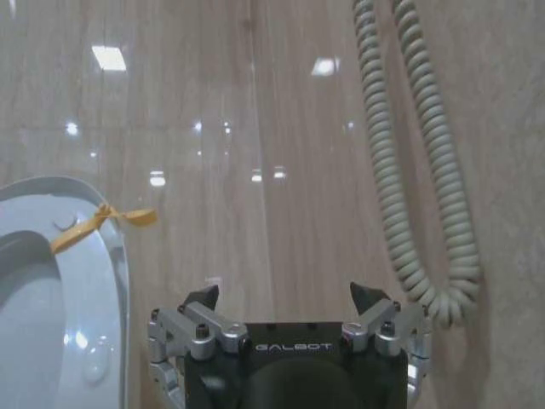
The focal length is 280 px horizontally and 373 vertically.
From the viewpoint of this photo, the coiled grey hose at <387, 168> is 19.1 centimeters away.
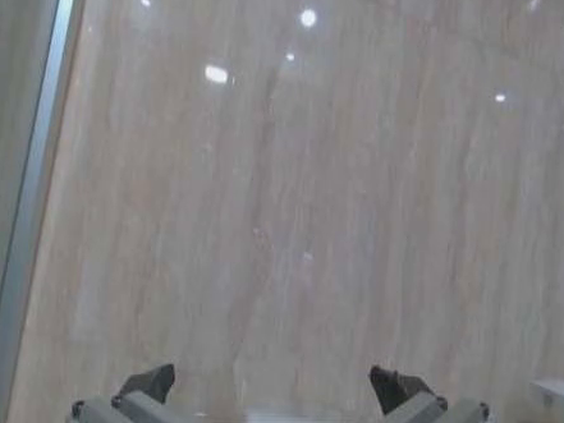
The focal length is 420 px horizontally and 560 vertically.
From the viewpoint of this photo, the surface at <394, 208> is 81.3 centimeters away.
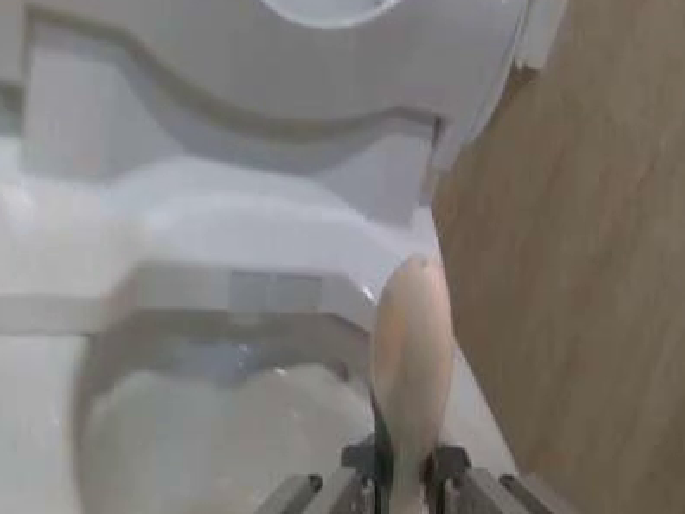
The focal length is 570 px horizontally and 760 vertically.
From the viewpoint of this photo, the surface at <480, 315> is 83.7 centimeters away.
